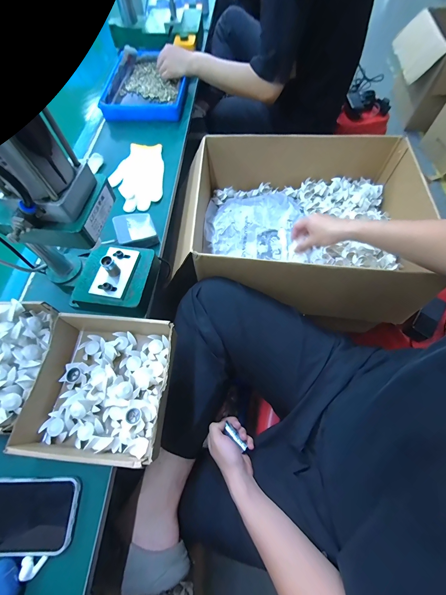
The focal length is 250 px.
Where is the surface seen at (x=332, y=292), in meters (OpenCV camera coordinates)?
(0.242, -0.012, 0.561)

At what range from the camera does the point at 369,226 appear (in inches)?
18.76

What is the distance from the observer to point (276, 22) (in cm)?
67.5

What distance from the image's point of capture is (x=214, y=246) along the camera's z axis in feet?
2.30

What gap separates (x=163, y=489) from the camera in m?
0.46

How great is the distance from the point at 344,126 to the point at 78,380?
1530 millimetres

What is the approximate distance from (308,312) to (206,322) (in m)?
0.29

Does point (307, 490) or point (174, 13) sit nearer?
point (307, 490)

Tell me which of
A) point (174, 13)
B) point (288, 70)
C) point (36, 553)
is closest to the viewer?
point (36, 553)

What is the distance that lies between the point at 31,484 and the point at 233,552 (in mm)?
355

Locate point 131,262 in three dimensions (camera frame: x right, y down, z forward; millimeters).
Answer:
(-172, -65, 476)

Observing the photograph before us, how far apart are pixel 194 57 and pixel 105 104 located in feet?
0.99

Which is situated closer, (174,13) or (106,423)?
(106,423)

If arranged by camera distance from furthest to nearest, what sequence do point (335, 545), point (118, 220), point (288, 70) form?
point (288, 70)
point (118, 220)
point (335, 545)

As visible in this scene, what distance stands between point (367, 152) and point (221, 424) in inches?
31.96

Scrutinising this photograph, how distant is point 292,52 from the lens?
736 mm

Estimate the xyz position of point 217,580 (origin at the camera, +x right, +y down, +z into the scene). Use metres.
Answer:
(-0.017, 0.905, 0.807)

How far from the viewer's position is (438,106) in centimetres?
176.5

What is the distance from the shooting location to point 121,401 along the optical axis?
0.38m

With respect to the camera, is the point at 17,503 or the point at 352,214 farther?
the point at 352,214

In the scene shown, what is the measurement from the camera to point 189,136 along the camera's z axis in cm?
100.1

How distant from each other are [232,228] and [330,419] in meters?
0.53

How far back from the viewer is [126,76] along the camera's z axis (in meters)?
0.86
